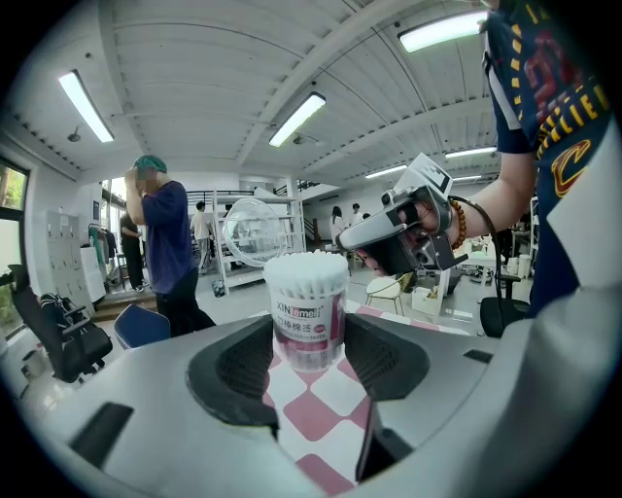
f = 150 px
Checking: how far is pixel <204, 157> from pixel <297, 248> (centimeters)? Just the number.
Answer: 332.1
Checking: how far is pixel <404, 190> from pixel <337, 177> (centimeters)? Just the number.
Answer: 552.3
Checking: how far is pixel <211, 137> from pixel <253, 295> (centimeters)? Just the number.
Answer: 302.9
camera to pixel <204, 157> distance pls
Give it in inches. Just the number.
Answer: 100.0
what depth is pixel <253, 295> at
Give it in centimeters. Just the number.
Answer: 254.9
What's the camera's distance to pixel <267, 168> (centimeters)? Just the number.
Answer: 358.9
